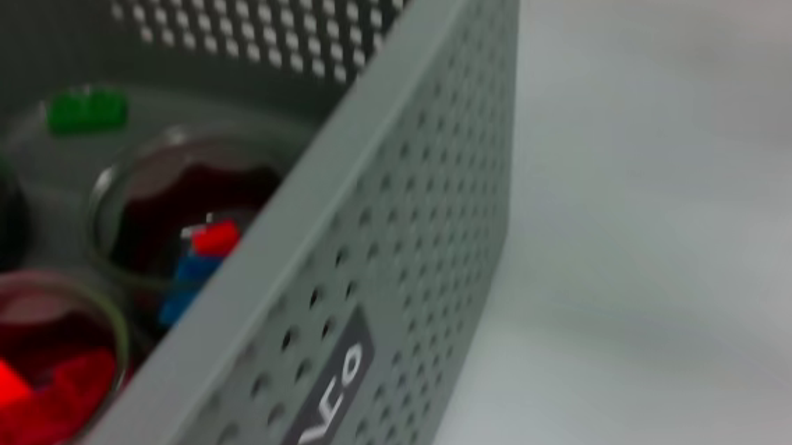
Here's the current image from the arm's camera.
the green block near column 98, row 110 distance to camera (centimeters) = 37
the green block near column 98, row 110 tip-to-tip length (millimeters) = 34
